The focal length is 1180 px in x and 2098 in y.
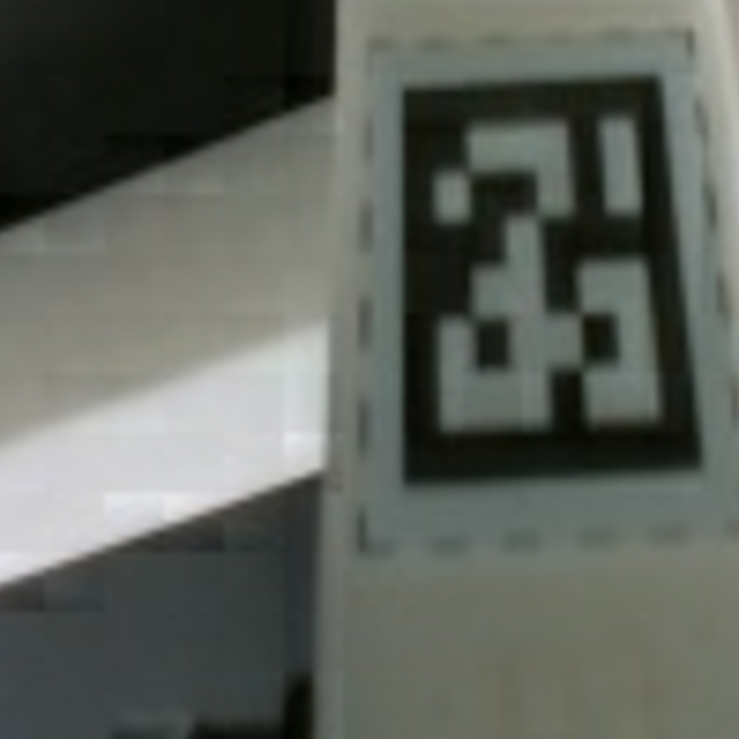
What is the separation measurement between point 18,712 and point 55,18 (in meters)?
0.14

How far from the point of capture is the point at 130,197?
216 mm

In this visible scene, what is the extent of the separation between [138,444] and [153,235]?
0.02 metres

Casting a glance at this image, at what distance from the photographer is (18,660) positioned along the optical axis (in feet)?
0.96

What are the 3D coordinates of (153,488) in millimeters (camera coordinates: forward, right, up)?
(208, -37, -11)

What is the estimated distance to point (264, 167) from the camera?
20.6 centimetres

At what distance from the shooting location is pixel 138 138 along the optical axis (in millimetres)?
213

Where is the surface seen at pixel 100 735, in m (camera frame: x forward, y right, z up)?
(0.309, -0.067, -0.051)

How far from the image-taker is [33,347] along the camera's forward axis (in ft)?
0.69

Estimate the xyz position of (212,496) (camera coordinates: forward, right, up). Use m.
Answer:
(0.208, -0.027, -0.012)

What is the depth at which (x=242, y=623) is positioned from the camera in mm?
284

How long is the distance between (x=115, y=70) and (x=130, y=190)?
0.050ft

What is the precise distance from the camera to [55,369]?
207mm

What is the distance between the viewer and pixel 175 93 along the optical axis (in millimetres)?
207

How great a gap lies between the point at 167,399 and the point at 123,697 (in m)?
0.11

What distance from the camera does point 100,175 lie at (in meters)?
0.22
